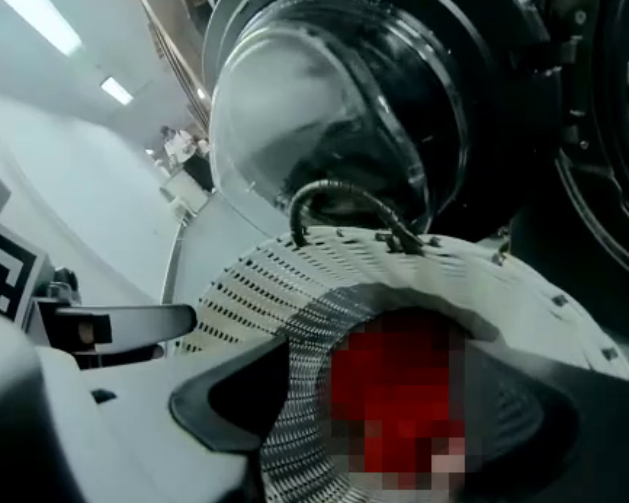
In this picture, how far from the camera is the spot at pixel column 379, row 246?
Answer: Looks like 0.165 m.
Give the depth of the spot at pixel column 262, row 48 relative to the camera.
Answer: Maybe 0.138 m.
Does the spot at pixel column 365, row 167 or the spot at pixel column 212, row 202 sit farther from the camera?
Answer: Looks like the spot at pixel column 212, row 202.
